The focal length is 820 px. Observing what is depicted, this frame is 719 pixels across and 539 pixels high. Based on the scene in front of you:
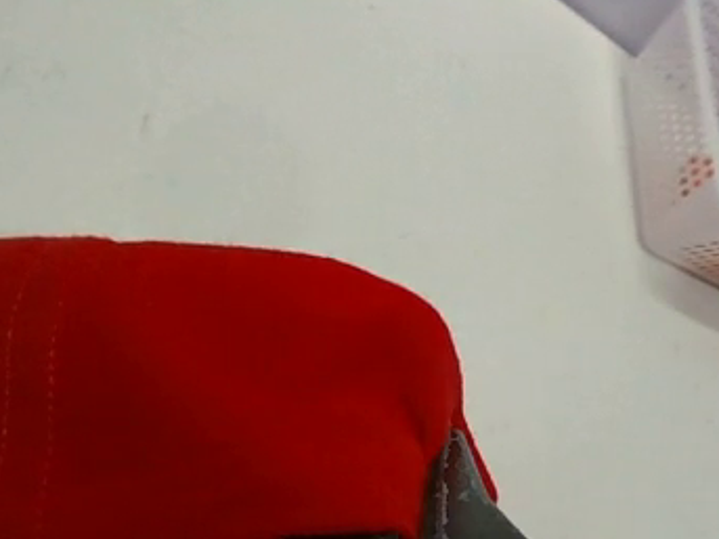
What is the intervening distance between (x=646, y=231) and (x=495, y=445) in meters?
0.270

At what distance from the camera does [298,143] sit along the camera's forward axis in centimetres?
49.5

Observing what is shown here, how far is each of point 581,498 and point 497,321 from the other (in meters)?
0.129

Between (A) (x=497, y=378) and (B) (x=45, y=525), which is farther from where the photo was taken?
(A) (x=497, y=378)

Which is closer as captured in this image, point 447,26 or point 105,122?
point 105,122

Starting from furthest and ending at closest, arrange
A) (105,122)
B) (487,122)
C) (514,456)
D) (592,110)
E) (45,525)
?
(592,110) → (487,122) → (514,456) → (105,122) → (45,525)

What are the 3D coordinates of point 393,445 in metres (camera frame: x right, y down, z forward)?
(0.005, 0.027, 0.123)

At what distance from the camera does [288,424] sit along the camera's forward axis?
12.1cm

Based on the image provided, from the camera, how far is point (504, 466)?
48.8 centimetres

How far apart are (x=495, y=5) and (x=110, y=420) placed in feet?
2.019

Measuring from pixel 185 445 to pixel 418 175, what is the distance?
0.438 metres

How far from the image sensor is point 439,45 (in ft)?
1.995

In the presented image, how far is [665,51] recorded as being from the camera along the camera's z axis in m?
0.684

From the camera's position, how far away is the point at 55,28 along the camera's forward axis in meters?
0.435

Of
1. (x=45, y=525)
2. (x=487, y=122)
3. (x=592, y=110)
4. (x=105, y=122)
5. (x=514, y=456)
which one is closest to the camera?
(x=45, y=525)

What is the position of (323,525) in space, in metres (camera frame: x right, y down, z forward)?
(-0.004, 0.030, 0.096)

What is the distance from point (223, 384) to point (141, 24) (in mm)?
383

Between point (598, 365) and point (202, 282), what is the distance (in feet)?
1.606

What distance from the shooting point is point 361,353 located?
0.434 ft

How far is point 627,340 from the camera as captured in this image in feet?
1.989

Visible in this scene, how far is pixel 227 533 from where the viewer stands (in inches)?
4.35

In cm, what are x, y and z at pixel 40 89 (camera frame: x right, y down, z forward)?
(-14.9, -8.4, 41.7)

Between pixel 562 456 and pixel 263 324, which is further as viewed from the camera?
pixel 562 456
